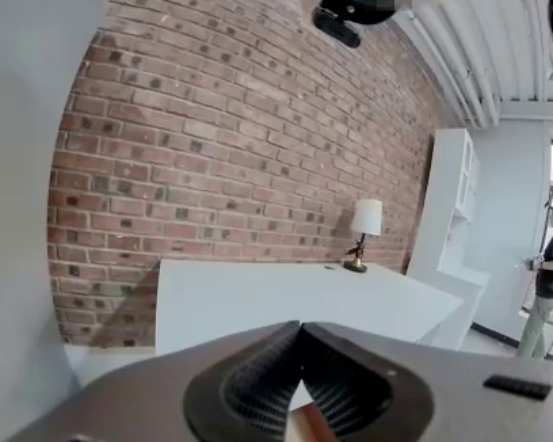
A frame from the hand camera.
<question>Where in the image can you see the lamp?</question>
<answer>(x=363, y=223)</answer>
